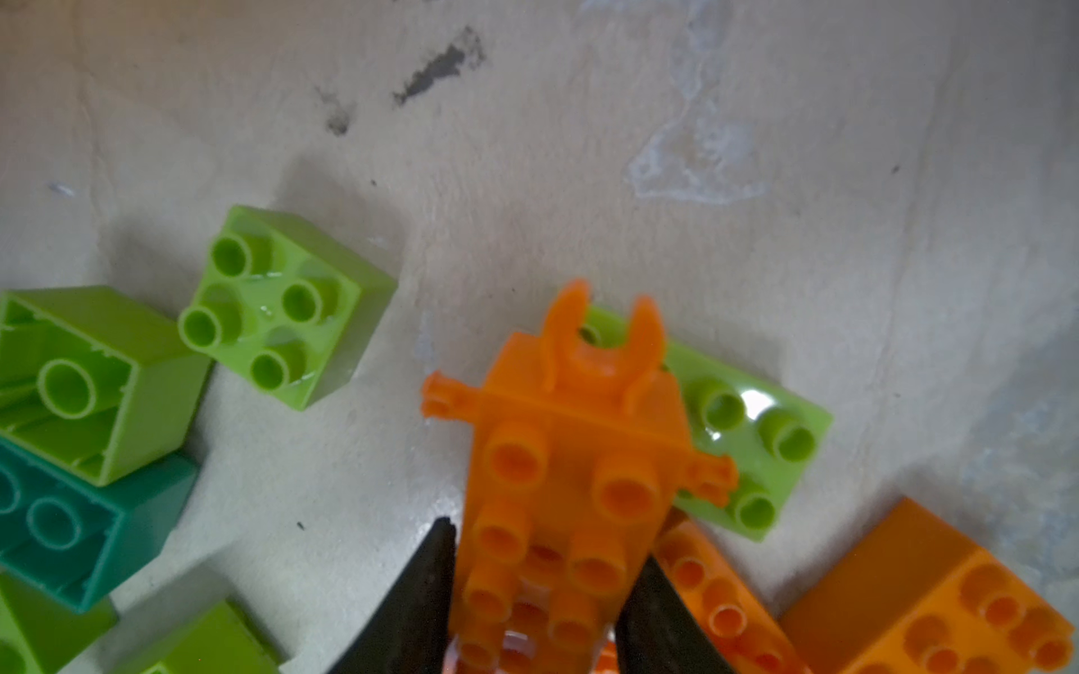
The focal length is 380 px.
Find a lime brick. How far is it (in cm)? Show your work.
Location: (103, 377)
Edges: (105, 286), (105, 484)
Apparent size = 484 - 286 = 198 px
Physical size ~ 4.5 cm
Distance = focal length * physical size / apparent size = 380 * 4.5 / 198 = 8.6 cm
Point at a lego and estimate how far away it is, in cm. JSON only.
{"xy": [282, 317], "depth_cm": 7.7}
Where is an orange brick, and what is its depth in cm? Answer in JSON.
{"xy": [586, 457], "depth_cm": 5.7}
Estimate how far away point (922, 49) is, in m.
0.08
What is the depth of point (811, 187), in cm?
9.0
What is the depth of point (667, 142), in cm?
9.0
